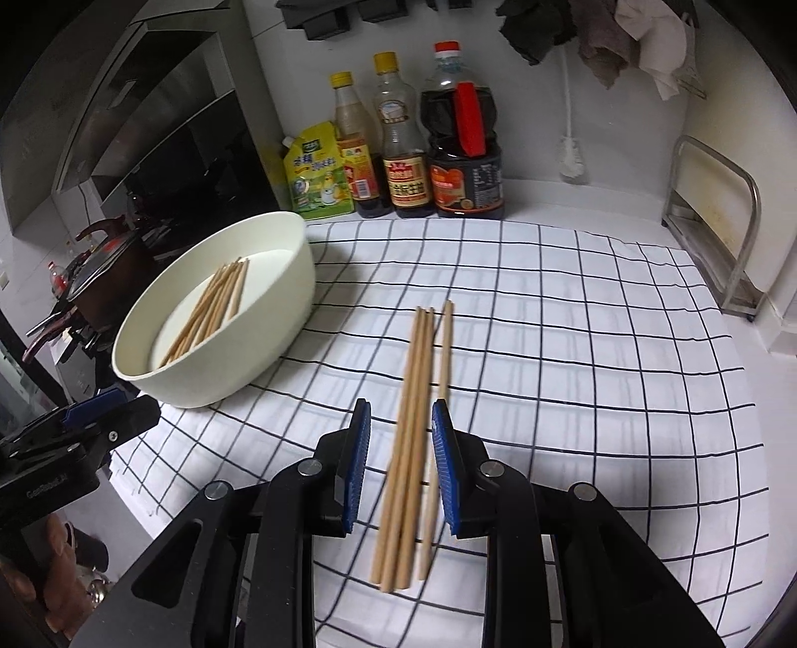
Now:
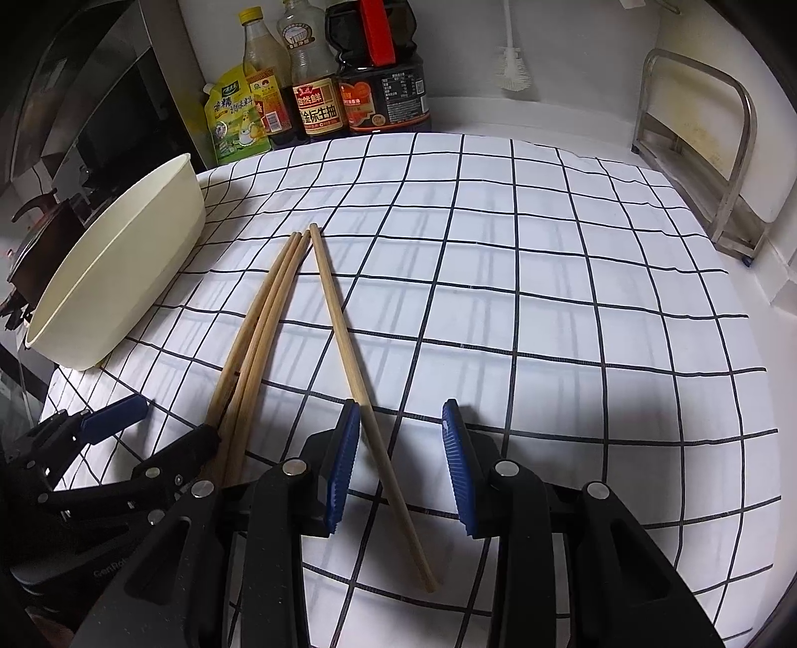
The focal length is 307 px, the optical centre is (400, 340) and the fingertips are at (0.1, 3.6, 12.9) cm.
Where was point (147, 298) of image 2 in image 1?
[280, 348]
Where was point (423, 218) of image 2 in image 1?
[522, 304]
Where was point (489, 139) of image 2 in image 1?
[559, 230]
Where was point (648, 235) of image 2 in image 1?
[675, 313]
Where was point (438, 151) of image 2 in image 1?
[522, 241]
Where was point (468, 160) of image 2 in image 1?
[546, 251]
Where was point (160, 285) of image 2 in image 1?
[290, 338]
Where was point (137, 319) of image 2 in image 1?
[264, 367]
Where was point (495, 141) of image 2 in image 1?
[564, 232]
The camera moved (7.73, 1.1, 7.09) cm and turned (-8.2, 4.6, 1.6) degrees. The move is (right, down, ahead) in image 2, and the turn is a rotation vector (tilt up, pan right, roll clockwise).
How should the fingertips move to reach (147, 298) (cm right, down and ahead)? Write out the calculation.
In image 1: (280, 348)
Lens distortion: too large to triangulate
Depth ≈ 19.4 cm
Right of the camera ≈ -21.6 cm
Down from the camera ≈ -3.6 cm
From the fingertips = (right, down, depth) − fingertips = (-21.6, -3.6, 19.4) − (0.1, 3.6, 12.9) = (-21.7, -7.2, 6.5) cm
Between the fingers? no
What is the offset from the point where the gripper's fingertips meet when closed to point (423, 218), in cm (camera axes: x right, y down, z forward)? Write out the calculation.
In image 1: (522, 304)
Lens distortion: too large to triangulate
Depth ≈ 20.9 cm
Right of the camera ≈ 1.7 cm
Down from the camera ≈ -8.8 cm
From the fingertips = (right, down, depth) − fingertips = (1.7, -8.8, 20.9) − (0.1, 3.6, 12.9) = (1.6, -12.4, 8.0) cm
Between the fingers? no
